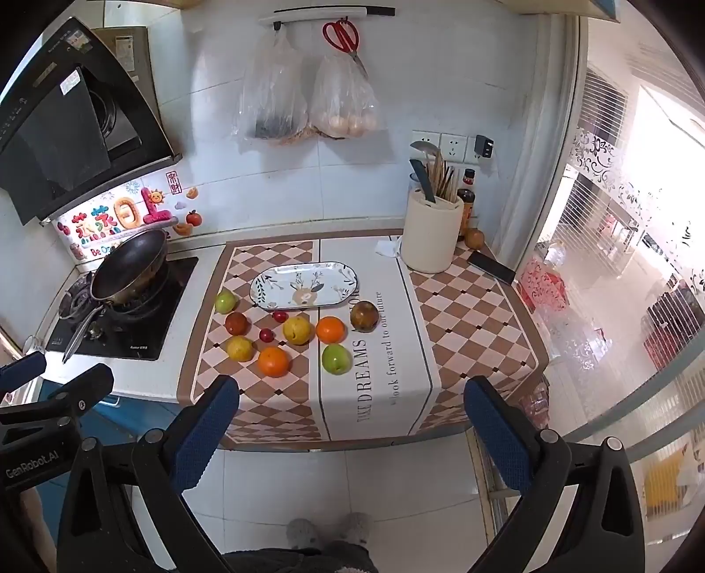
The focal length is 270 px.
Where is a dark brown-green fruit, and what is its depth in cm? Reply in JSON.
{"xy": [363, 315], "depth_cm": 58.8}
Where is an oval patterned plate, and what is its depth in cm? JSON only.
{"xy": [287, 287], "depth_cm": 70.7}
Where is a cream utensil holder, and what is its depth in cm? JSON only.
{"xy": [432, 225], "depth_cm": 63.8}
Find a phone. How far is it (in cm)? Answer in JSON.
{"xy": [502, 273], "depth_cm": 73.7}
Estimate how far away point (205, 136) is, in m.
0.592
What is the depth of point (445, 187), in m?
0.627
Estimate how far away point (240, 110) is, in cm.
46.5
